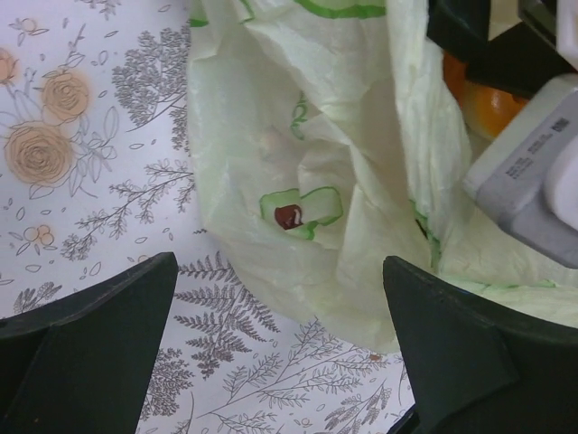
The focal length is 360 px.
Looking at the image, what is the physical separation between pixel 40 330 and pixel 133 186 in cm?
17.8

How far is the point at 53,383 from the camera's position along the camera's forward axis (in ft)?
0.23

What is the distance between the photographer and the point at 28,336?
64 millimetres

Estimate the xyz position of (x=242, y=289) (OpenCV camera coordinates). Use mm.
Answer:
(-28, 50, 256)

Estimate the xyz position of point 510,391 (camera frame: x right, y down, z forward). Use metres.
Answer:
(0.044, 0.033, 0.067)

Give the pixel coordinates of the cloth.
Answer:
(280,264)

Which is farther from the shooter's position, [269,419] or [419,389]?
[269,419]

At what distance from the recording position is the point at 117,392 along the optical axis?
0.10 meters

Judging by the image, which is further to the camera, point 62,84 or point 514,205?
point 62,84

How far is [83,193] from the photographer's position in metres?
0.23

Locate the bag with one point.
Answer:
(343, 181)

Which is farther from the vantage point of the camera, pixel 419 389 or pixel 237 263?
pixel 237 263

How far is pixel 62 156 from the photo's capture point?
0.22 m

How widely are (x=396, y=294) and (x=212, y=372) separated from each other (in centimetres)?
18.2

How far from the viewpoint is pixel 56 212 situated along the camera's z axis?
229 mm

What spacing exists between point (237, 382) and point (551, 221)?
0.772 feet

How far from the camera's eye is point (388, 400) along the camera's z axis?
29.1 cm

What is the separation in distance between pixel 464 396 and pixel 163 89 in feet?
0.74

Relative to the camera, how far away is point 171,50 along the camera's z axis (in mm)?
225
